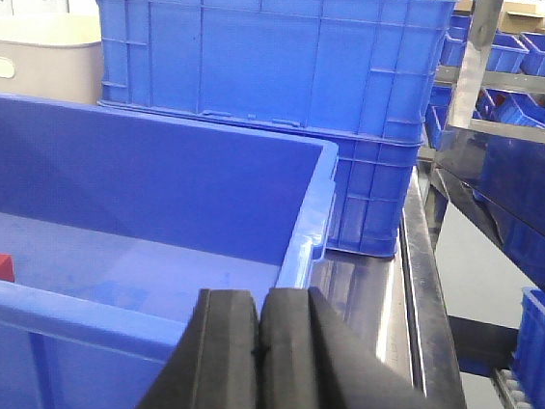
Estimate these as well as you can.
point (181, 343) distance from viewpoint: 0.092 m
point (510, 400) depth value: 0.903 m
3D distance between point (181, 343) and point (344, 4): 0.501 m
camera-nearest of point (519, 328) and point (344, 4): point (344, 4)
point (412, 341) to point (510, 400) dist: 0.550 m
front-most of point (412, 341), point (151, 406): point (151, 406)
